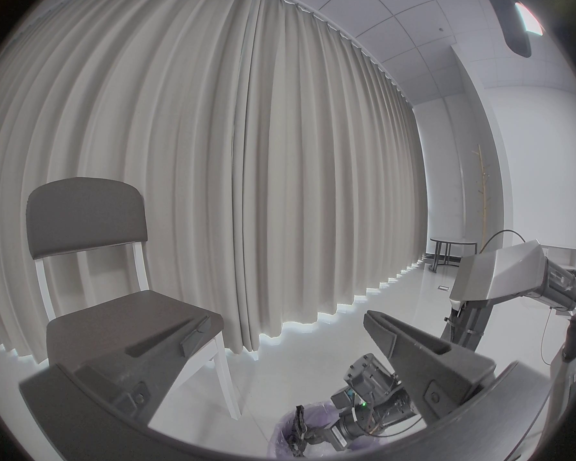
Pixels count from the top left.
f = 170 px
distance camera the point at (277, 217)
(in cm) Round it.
About 79 centimeters.
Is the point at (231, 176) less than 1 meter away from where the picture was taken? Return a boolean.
True
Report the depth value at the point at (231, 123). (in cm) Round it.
About 61 centimeters.
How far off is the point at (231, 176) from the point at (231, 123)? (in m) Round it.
About 0.24 meters.
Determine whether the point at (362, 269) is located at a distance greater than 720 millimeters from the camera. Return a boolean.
True
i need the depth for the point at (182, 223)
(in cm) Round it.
About 58 centimeters.
